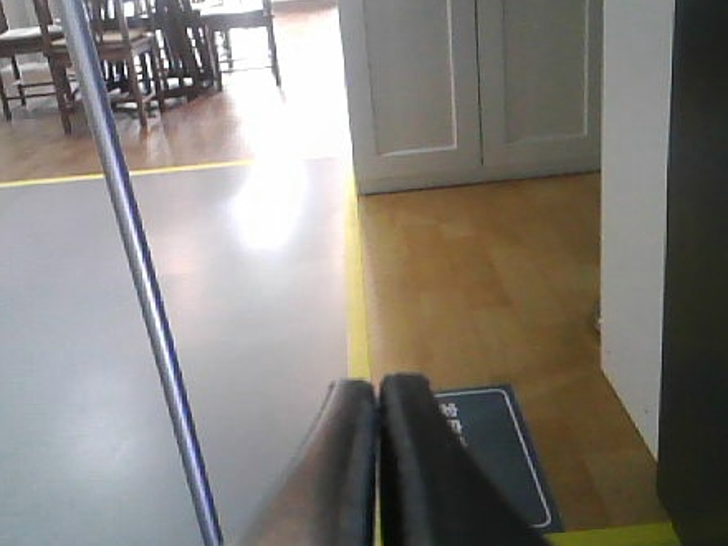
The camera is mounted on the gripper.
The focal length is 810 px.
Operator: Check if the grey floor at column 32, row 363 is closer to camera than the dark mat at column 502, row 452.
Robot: Nope.
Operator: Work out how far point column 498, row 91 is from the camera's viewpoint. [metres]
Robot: 2.796 m.
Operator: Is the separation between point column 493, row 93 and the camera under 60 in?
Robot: Nope.
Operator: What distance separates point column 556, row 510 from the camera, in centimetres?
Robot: 143.7 cm.
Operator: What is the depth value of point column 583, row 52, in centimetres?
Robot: 274.0 cm.
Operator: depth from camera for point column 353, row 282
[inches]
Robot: 90.4 in.
